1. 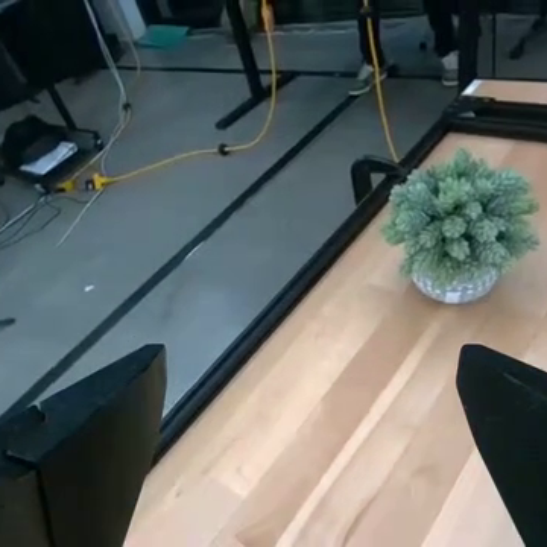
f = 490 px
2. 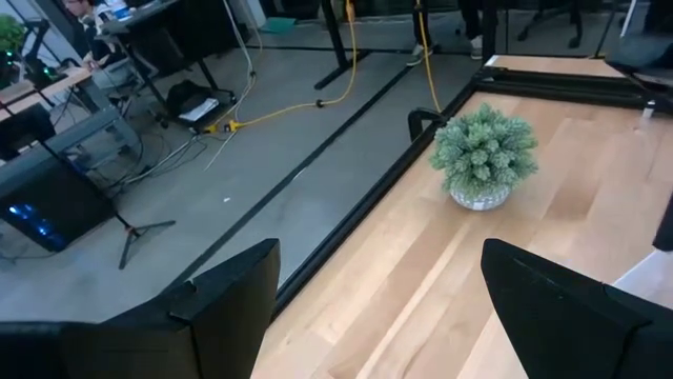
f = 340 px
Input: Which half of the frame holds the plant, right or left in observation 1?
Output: right
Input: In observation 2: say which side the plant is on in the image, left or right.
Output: right
